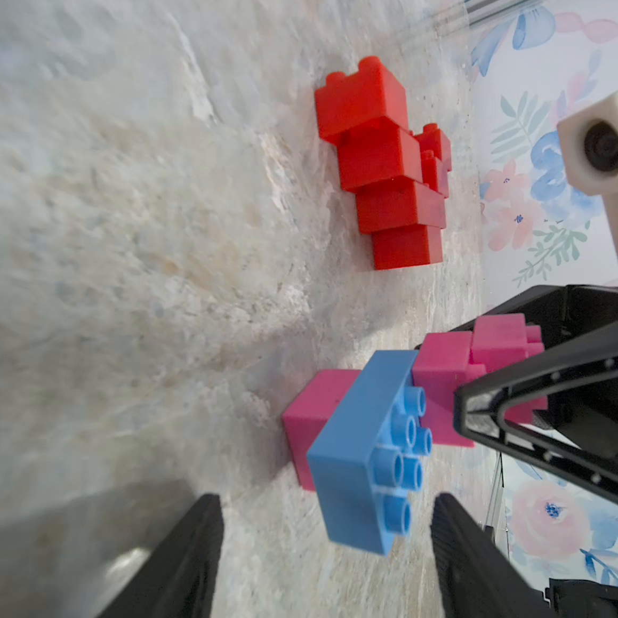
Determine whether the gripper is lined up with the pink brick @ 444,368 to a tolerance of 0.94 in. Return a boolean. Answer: false
